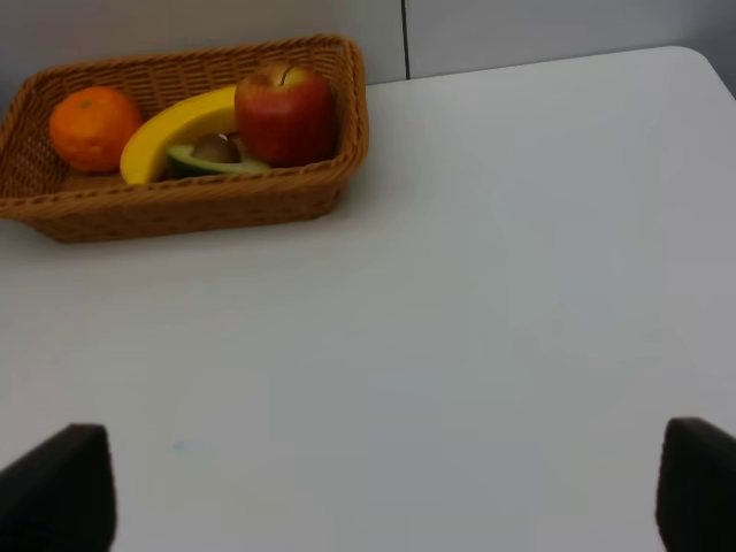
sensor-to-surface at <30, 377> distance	47.2 cm.
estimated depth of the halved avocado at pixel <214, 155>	52.0 cm.
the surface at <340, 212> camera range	55.1 cm.
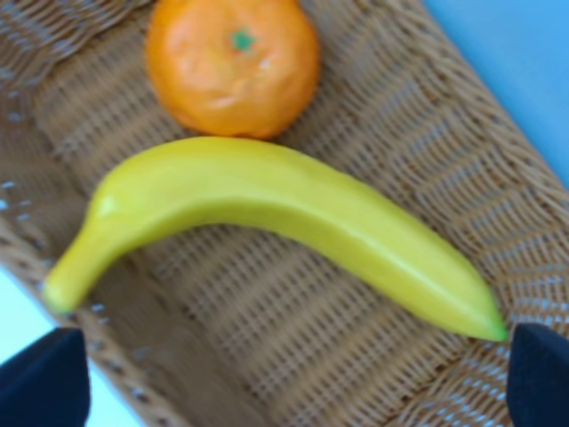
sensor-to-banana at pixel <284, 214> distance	23.1 cm.
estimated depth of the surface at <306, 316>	28.3 cm.
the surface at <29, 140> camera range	25.0 cm.
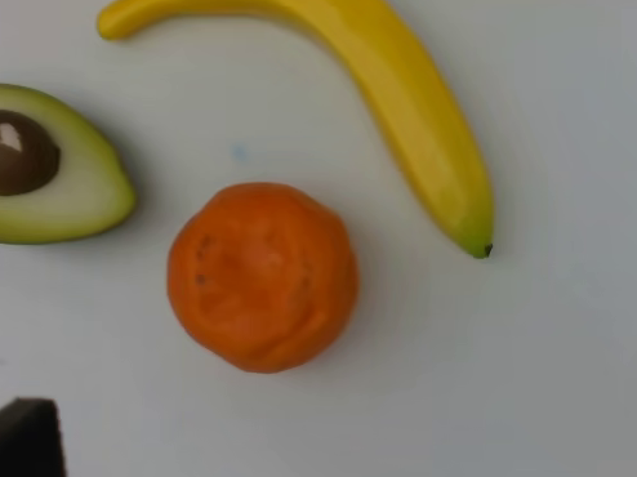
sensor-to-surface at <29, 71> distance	35.8 cm.
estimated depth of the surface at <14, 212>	30.8 cm.
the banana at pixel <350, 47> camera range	31.7 cm.
